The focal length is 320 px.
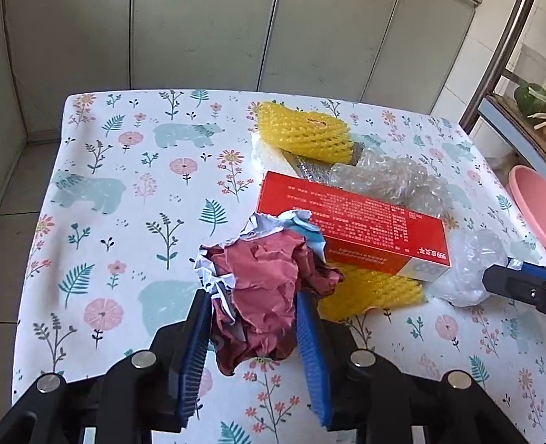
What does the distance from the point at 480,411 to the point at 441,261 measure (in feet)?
0.529

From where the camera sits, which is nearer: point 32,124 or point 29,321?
point 29,321

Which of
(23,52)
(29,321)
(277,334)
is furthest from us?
(23,52)

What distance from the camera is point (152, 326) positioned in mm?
165

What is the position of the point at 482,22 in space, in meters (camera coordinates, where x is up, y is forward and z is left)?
(0.736, 0.856, -0.799)

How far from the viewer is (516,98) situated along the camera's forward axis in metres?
0.519

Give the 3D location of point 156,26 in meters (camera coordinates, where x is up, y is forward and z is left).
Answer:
(0.529, 0.720, 0.308)

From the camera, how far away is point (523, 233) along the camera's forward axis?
1.011 ft

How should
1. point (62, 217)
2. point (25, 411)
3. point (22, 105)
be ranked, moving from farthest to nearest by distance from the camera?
point (22, 105) > point (62, 217) > point (25, 411)

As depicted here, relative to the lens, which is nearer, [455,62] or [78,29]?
[78,29]

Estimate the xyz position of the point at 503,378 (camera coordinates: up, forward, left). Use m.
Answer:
(-0.119, 0.182, -0.179)

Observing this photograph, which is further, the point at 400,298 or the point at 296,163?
the point at 296,163

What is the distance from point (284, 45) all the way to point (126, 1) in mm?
478

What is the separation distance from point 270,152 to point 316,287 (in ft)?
0.490

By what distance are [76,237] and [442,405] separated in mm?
213

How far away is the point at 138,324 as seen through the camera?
0.163 m

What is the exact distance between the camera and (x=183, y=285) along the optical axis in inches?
7.35

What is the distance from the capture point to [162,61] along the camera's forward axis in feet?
2.658

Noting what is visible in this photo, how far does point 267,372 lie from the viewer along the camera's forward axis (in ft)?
0.534

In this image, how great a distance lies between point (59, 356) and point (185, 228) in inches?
4.62

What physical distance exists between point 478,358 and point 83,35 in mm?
1012

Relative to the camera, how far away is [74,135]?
0.241m

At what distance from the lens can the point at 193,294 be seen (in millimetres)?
184
